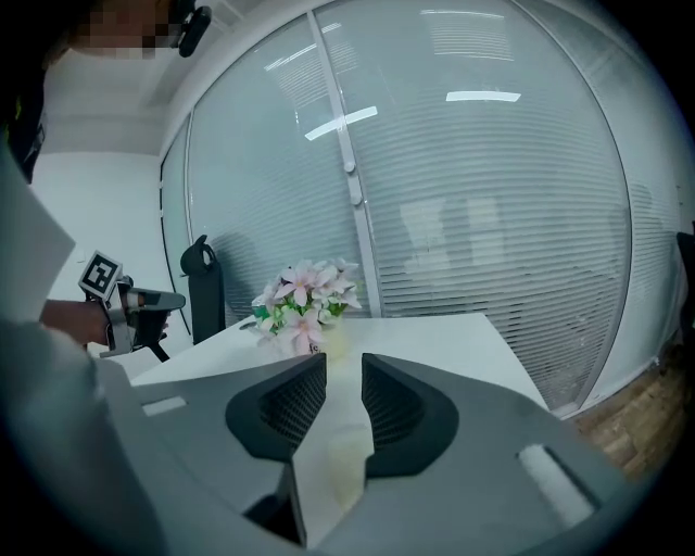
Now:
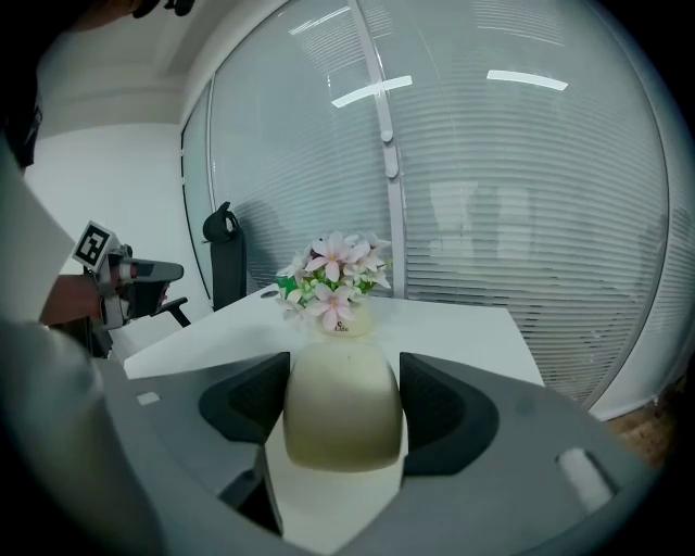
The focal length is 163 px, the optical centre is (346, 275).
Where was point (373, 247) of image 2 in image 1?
[341, 270]
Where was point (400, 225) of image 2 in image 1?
[369, 247]
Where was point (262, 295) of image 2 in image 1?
[241, 327]
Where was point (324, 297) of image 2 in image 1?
[293, 321]
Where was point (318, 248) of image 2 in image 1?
[287, 275]
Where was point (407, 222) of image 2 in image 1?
[378, 243]
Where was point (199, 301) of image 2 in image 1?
[178, 336]
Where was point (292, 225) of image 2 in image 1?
[268, 255]
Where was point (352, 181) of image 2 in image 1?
[322, 210]
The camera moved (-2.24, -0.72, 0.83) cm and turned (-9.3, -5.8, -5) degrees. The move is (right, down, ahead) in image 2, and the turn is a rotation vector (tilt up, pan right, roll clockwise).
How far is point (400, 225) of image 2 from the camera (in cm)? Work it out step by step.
In image 1: (369, 247)
Lens distortion: small
Corrected for the turn = (369, 247) rotated by (9.3, 5.8, 5) degrees = (391, 221)
Disparity in x = 391 - 400 = -9 px, too small to triangulate
Estimated depth ~ 41.0 cm
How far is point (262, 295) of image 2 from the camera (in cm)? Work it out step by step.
In image 1: (241, 327)
Lens distortion: too large to triangulate
Estimated depth ~ 56.1 cm
